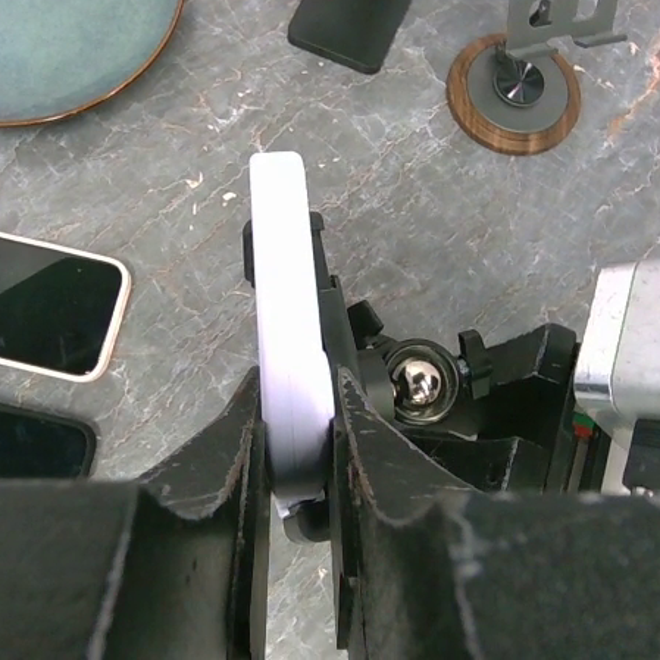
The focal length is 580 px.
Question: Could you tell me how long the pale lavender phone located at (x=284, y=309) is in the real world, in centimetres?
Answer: About 7.6 cm

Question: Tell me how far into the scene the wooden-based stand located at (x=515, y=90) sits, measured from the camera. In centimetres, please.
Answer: About 38.6 cm

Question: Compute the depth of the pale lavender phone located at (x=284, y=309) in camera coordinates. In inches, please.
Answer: About 4.4 in

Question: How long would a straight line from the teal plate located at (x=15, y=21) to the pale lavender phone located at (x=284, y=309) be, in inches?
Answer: About 15.1 in

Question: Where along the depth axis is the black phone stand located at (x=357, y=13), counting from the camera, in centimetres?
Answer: About 39.9 cm

